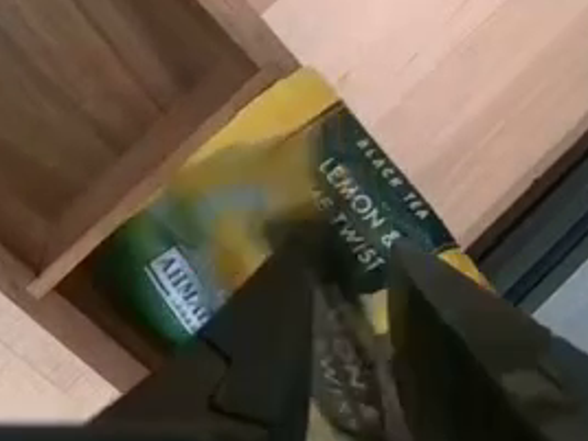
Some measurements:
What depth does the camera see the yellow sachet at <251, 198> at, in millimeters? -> roughly 148 millimeters
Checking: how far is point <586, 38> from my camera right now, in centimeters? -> roughly 22.3 centimeters
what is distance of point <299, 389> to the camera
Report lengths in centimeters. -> roughly 7.5 centimeters
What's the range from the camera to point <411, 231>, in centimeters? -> roughly 14.4 centimeters
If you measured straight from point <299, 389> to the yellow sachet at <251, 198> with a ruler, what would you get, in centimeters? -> roughly 7.7 centimeters
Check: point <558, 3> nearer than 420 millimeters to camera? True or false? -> true
